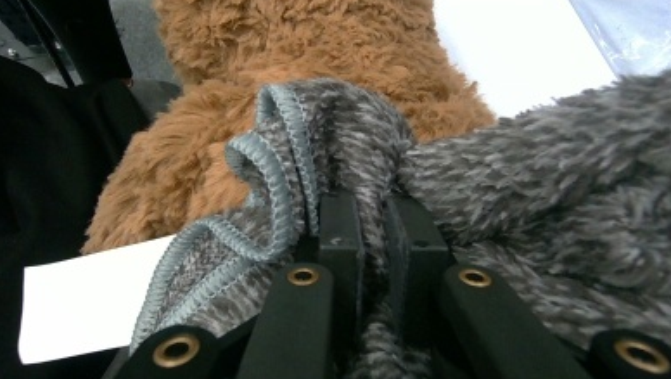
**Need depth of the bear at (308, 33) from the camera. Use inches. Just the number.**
7.0

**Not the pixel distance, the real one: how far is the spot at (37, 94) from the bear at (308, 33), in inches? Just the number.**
10.3

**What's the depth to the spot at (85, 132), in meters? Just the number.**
0.309

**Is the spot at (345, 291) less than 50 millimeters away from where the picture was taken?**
no

